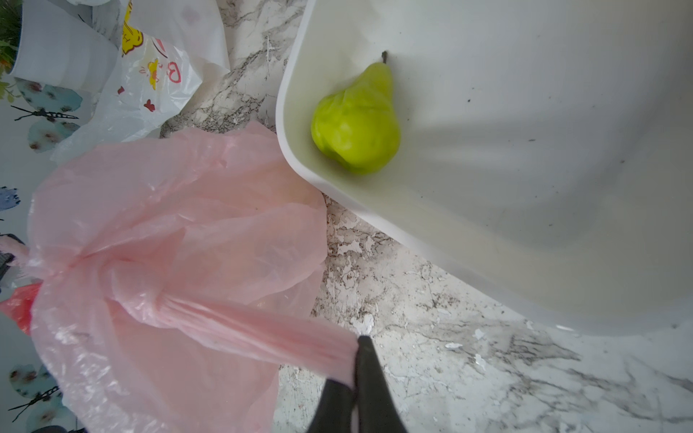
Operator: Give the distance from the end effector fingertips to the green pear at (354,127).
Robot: About 130 mm
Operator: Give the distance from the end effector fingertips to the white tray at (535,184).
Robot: About 168 mm
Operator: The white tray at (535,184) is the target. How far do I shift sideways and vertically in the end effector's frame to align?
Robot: Right by 131 mm, up by 30 mm
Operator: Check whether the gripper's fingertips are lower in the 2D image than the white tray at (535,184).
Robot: Yes
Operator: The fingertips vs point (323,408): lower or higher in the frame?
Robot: Higher
